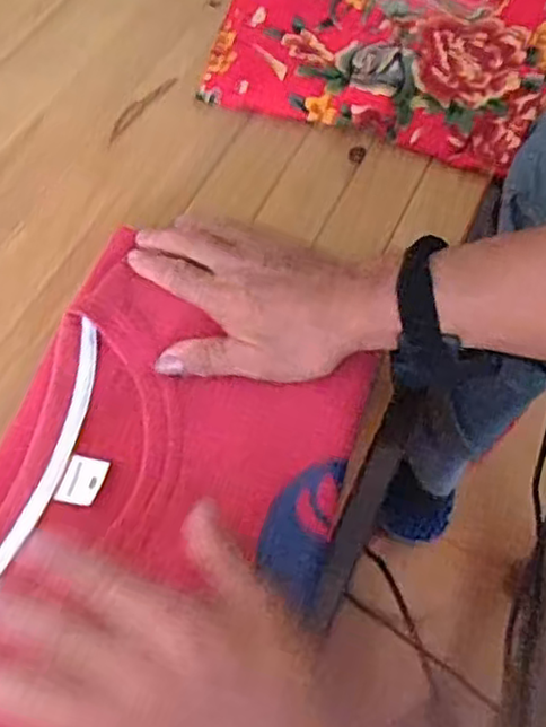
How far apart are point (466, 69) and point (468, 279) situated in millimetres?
317

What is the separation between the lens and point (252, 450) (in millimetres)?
498

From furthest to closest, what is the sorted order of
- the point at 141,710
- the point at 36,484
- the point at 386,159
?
the point at 386,159 → the point at 36,484 → the point at 141,710

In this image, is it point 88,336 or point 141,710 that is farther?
point 88,336

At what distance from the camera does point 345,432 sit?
49.0cm

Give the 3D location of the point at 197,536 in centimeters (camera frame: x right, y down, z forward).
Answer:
(-3.6, 8.5, 42.7)

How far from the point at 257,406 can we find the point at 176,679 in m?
0.169

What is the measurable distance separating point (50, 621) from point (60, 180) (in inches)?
13.87

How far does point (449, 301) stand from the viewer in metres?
0.419

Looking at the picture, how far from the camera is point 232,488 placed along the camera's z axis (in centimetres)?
49.4

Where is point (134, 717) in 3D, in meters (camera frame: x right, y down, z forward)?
(-0.056, 0.148, 0.375)

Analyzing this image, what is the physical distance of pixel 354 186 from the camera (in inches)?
24.30

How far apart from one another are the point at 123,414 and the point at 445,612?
0.455 metres

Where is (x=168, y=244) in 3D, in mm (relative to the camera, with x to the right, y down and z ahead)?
(-69, -83, 532)

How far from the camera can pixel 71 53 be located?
0.668 m

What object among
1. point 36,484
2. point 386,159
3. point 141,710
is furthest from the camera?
point 386,159

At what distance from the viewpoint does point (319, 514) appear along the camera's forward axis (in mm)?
477

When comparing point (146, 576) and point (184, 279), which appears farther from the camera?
point (184, 279)

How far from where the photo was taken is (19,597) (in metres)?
0.410

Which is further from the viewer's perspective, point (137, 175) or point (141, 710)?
point (137, 175)

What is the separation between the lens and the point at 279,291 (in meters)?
0.478

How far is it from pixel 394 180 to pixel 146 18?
0.301 metres

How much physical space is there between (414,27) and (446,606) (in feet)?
1.850
